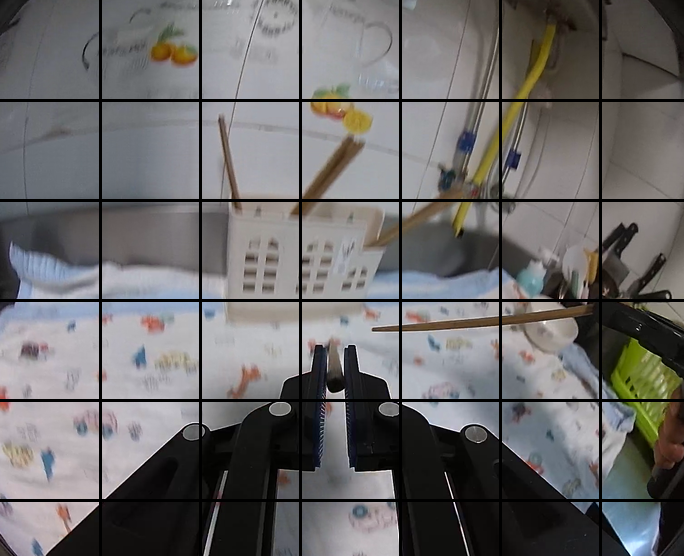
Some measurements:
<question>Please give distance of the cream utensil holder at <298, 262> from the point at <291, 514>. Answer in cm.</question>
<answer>24.9 centimeters</answer>
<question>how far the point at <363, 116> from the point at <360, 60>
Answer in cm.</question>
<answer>9.0 centimeters</answer>
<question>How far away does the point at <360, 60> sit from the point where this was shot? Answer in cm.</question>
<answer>30.9 centimeters</answer>
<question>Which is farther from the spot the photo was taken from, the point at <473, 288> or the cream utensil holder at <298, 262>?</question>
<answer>The point at <473, 288></answer>
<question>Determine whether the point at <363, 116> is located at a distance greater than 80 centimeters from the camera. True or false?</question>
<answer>False</answer>
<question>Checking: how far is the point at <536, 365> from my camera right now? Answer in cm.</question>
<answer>38.5 centimeters</answer>
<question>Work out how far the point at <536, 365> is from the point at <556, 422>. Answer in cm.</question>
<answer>12.6 centimeters</answer>
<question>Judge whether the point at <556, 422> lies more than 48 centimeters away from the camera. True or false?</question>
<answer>False</answer>
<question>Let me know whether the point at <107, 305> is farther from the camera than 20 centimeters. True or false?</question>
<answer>True</answer>
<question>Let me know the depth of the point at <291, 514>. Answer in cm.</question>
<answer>15.6 centimeters</answer>
